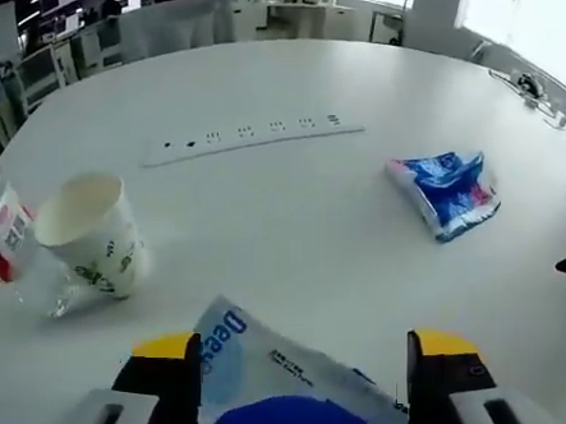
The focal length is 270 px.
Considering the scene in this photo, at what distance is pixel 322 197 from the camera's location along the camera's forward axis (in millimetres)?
257

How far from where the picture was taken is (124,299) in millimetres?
179

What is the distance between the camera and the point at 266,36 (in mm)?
3958

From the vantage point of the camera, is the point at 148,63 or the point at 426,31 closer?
the point at 148,63

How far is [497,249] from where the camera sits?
0.21m

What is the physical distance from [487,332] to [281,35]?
4.83 metres

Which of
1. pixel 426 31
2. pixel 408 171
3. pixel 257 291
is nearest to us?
pixel 257 291

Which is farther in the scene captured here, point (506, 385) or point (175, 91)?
point (175, 91)

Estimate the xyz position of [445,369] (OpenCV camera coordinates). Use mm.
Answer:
(53, 52, 66)

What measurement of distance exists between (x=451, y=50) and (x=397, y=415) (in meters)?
1.80

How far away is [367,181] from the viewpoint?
27.5 cm

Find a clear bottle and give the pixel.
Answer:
[0, 226]

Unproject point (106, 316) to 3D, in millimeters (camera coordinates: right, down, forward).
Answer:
(-141, 80, 168)

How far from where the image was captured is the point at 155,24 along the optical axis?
28.66 inches

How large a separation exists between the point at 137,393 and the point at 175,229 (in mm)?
181

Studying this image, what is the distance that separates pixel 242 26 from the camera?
92.66 inches

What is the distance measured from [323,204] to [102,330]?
223mm

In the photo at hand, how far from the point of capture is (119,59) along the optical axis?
1750 mm
